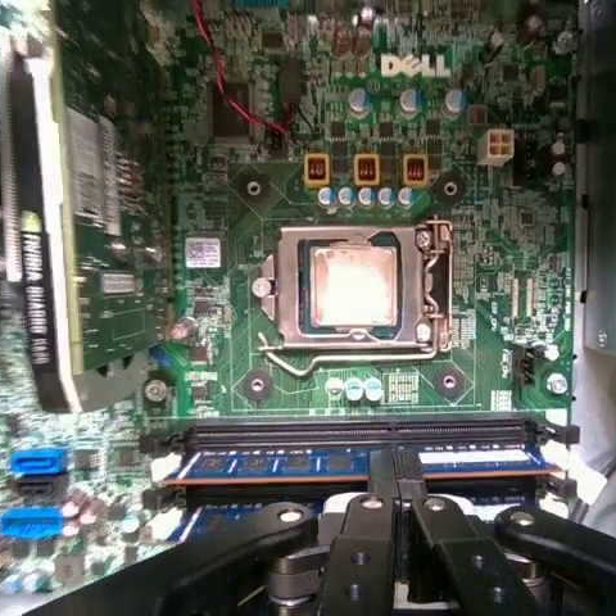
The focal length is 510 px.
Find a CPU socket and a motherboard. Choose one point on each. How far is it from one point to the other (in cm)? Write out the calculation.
CPU socket: pixel (359, 291), depth ≈ 19.2 cm
Motherboard: pixel (291, 211), depth ≈ 19.2 cm
Gap across the image ≈ 4.0 cm
Depth gap = 19.2 − 19.2 = 0.0 cm
Straight-line distance = √(gap across the image² + depth gap²) = √(4.0² + 0.0²) = 4.0 cm
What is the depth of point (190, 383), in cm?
19.6
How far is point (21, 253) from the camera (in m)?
0.124
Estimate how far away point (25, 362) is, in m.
0.193
